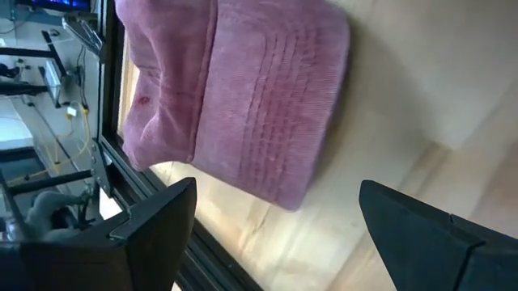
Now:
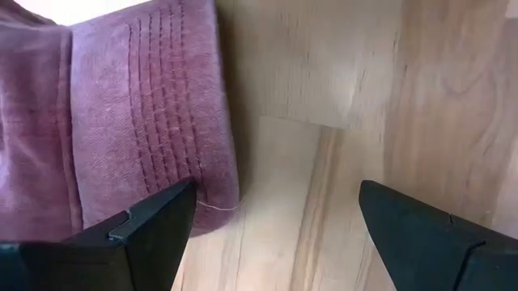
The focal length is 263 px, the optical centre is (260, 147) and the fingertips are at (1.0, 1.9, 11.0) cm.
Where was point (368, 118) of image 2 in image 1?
[484, 151]
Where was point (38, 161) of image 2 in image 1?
[176, 126]
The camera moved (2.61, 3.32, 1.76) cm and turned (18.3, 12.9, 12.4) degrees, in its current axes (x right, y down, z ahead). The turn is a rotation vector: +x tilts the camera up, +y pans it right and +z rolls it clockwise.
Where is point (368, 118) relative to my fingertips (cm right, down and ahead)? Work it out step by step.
Match in image 1: (484, 151)
Lens distortion: small
With the camera's turn undone = (484, 151) rotated by (-18.3, -12.9, -12.4) degrees = (406, 193)
Parallax in y = 193 - 118 = 75 px
Pixels from centre = 193 - 147 = 46 px
Depth = (focal length × move down - pixels from centre × move ahead) / parallax = (263 × 3.32 - 46 × 1.76) / 75 = (873.16 - 80.96) / 75 = 792.2 / 75 = 10.6 cm
Right of the camera = (x - centre x) × depth / focal length = (368 - 260) × 10.6 / 263 = 4.4 cm
Down from the camera = (y - centre y) × depth / focal length = (118 - 147) × 10.6 / 263 = -1.2 cm
From the fingertips = (right, down, depth) - fingertips = (4.4, -1.2, 10.6) - (1.0, 1.9, 11.0) = (3.4, -3.1, -0.4) cm
If I closed now, would that point be between the fingertips? no
